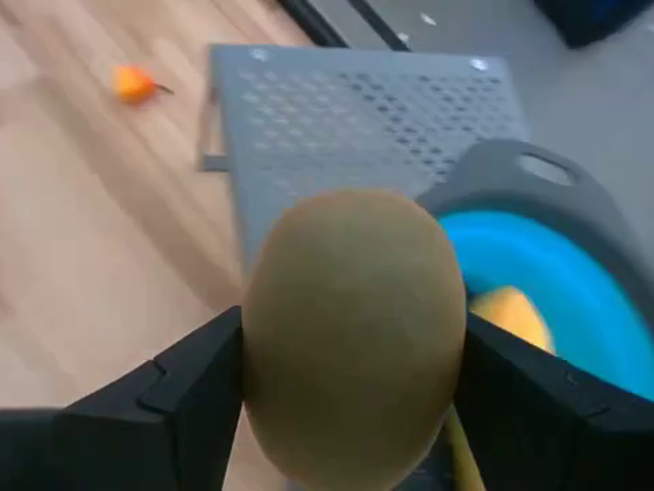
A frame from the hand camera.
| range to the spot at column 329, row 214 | 9 cm |
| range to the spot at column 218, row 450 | 8 cm |
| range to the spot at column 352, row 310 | 9 cm |
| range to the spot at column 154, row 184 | 39 cm |
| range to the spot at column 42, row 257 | 34 cm |
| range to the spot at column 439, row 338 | 9 cm |
